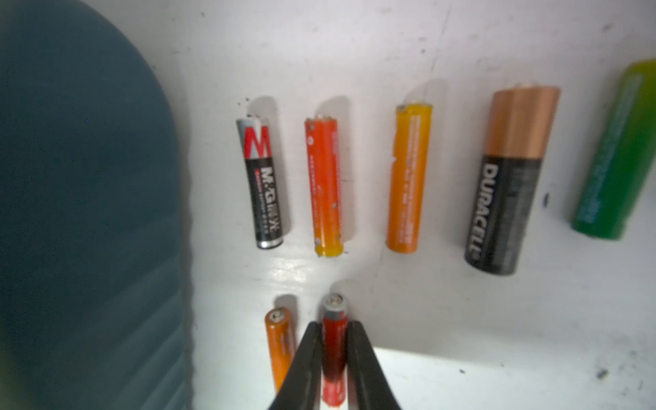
Relative to the jaws, the side-to-side position of the red battery at [333, 351] is 0.2 centimetres right.
